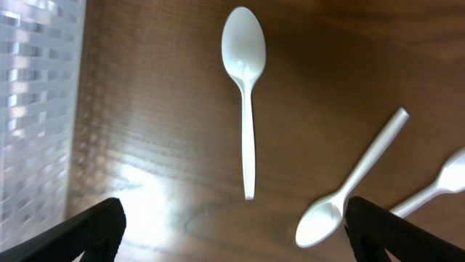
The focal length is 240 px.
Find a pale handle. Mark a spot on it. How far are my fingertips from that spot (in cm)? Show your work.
Where the fingertips would meet: pixel (229, 216), depth ~ 9.5 cm
Pale handle: pixel (393, 126), depth ~ 23.1 cm
Forward = object depth - fingertip depth = 23.1 - 9.5 = 13.6 cm
Right of the fingertips ~ 16.1 cm
Down from the fingertips ~ -3.8 cm
Straight-line distance = sqrt(forward**2 + right**2 + down**2) = sqrt(13.6**2 + 16.1**2 + (-3.8)**2) = 21.4 cm
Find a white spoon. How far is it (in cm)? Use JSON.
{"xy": [449, 183], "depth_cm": 24.9}
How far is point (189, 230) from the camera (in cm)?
23.2
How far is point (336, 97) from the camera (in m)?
0.219
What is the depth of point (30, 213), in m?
0.166
